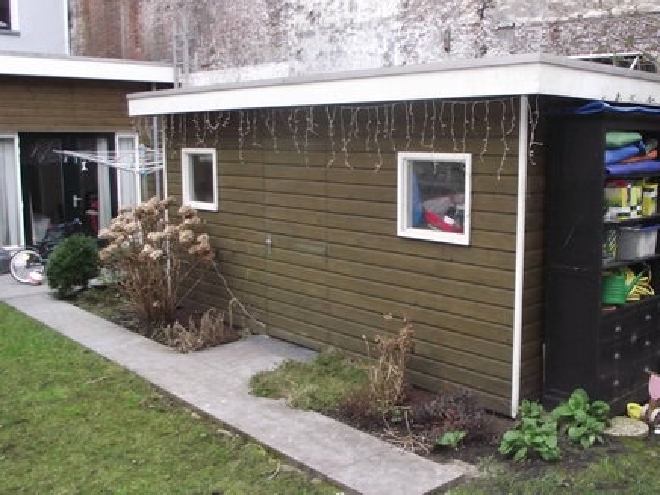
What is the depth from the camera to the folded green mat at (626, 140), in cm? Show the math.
Edge pixels: (605, 139), (642, 139)
Real span across the line of sight ≈ 29.8 cm
Span in pixels = 642 - 605 = 37 px
Focal length ≈ 720 px
Distance = focal length · real span / span in pixels = 720 · 29.8 / 37 = 579.9 cm
